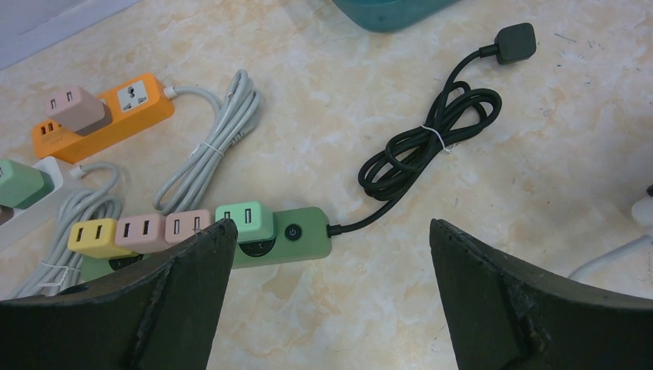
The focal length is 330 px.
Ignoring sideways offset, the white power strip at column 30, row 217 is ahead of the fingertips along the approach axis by 12.6 cm.
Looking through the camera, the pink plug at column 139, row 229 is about 27.9 cm away.
